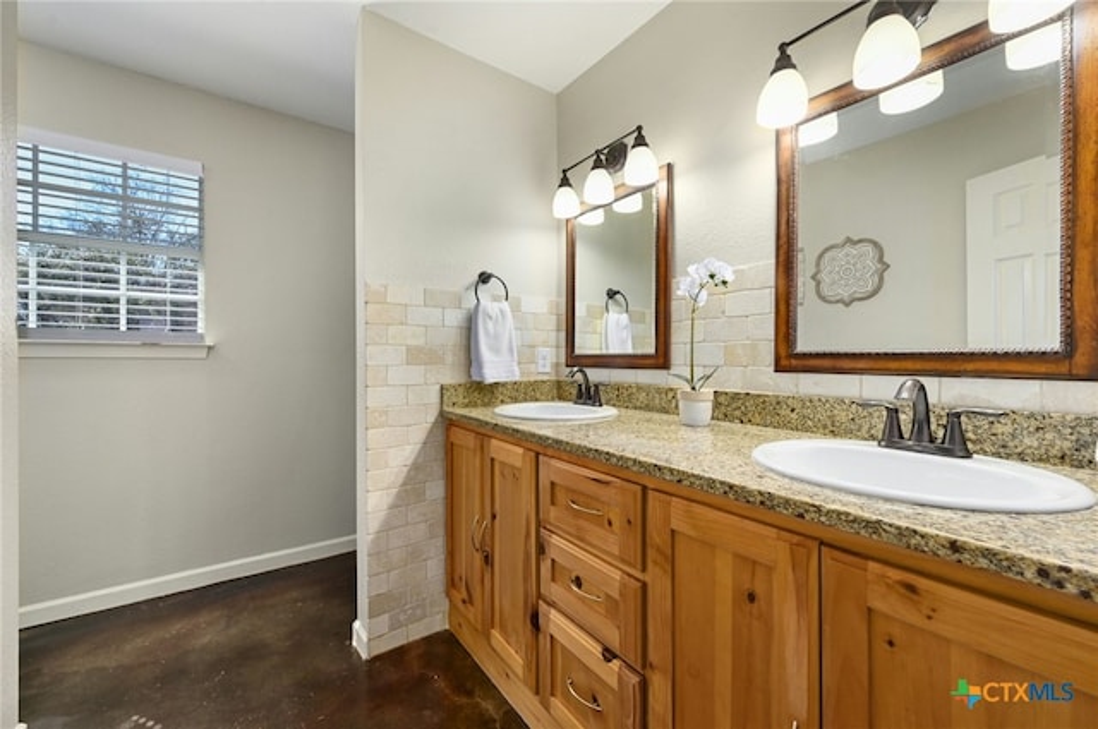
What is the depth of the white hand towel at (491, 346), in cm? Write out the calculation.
Opposite edges: (493, 300), (494, 383)
Real span ≈ 35.5 cm
Span in the image = √((494 − 493)² + (383 − 300)²) = 83 px
Focal length ≈ 430 px
Depth = focal length × real span ÷ span in the image = 430 × 35.5 ÷ 83 = 183.9 cm
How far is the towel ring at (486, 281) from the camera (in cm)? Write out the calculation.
Opposite edges: (473, 286), (508, 286)
Real span ≈ 15.7 cm
Span in the image = 508 − 473 = 35 px
Depth = focal length × real span ÷ span in the image = 430 × 15.7 ÷ 35 = 192.9 cm
